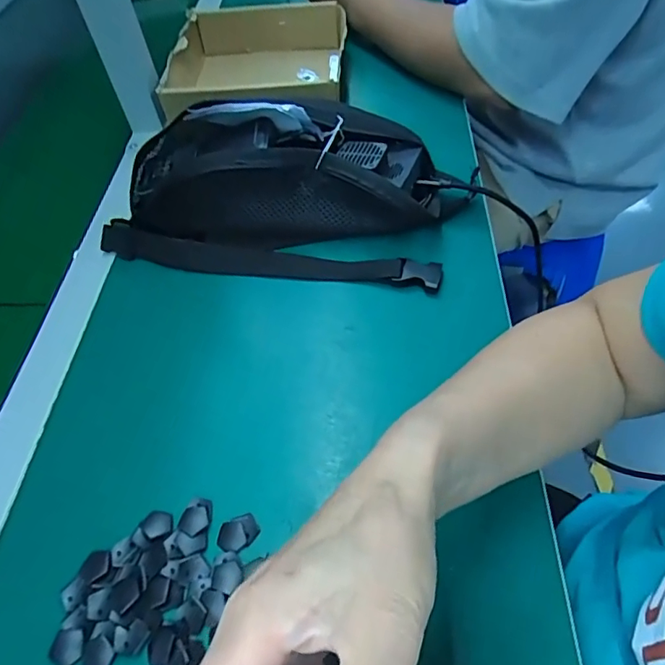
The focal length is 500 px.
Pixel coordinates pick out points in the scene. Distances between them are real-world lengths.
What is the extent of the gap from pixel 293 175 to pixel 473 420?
11.25 inches

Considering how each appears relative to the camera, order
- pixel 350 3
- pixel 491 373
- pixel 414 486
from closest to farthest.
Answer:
pixel 414 486 < pixel 491 373 < pixel 350 3

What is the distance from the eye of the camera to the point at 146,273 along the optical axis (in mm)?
452

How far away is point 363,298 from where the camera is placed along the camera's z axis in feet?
1.358

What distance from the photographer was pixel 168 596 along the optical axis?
292mm

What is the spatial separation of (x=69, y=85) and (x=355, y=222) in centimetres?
36.6

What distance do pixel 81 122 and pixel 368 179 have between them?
0.372 metres

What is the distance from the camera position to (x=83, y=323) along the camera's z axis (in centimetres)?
41.7

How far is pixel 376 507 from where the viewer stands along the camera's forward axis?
18.1 centimetres

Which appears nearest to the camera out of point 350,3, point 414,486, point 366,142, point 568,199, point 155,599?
point 414,486

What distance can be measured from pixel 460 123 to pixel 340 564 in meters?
0.516

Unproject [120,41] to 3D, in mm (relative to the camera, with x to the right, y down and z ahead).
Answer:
(-221, -303, 523)

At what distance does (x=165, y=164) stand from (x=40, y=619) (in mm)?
360

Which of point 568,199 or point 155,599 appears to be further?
point 568,199

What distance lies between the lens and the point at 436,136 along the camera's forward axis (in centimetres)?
56.6

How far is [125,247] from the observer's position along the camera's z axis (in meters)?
0.463

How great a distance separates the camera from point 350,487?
0.643 ft

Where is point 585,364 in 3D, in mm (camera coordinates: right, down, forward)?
(133, 17, 263)

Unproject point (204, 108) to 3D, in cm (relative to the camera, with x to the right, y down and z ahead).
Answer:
(-11.2, -19.6, 44.0)

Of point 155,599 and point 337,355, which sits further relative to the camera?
point 337,355

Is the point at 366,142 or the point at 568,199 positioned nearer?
the point at 366,142

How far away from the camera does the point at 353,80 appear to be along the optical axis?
66.2 centimetres

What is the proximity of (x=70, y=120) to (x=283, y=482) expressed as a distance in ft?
1.615
